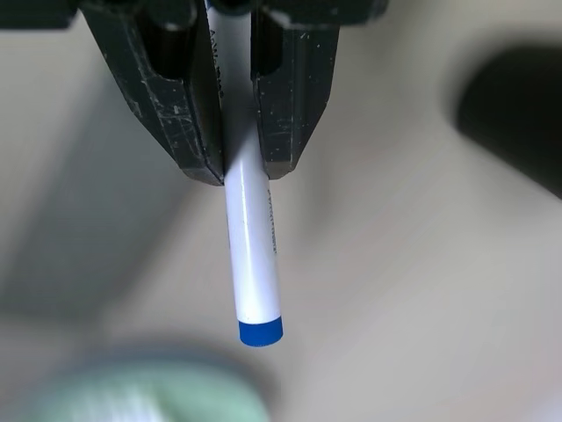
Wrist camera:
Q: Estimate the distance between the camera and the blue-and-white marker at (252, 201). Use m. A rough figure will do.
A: Somewhere near 0.09 m.
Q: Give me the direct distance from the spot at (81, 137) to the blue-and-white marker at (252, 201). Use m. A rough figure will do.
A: 0.11 m
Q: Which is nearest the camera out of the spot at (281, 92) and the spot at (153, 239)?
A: It's the spot at (281, 92).
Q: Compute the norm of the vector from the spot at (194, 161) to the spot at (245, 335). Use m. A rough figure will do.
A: Just about 0.05 m.
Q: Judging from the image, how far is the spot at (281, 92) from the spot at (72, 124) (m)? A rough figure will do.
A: Estimated: 0.13 m.
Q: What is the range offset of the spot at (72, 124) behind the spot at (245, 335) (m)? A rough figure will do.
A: by 0.05 m
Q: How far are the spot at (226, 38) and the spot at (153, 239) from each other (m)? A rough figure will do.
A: They're about 0.13 m apart.
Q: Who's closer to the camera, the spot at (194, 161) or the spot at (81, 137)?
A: The spot at (194, 161) is closer.
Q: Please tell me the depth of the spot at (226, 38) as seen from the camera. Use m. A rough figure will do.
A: 0.09 m or so.
